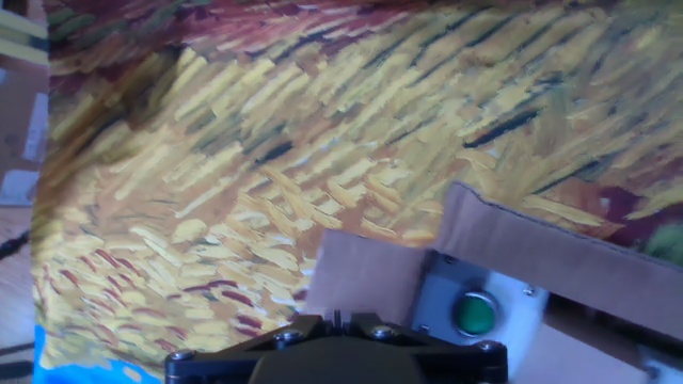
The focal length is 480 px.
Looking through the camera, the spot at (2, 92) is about 1.162 m away.
